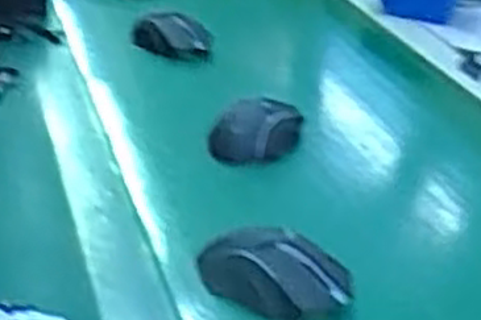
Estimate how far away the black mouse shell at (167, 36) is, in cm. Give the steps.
Endpoints: (133, 26), (211, 46)
Real size ≈ 9.3 cm
Size in the image = sqrt((211 - 133)^2 + (46 - 26)^2) = 81 px
Focal length ≈ 960 px
Depth = focal length * real size / size in the image = 960 * 9.3 / 81 = 110.2 cm
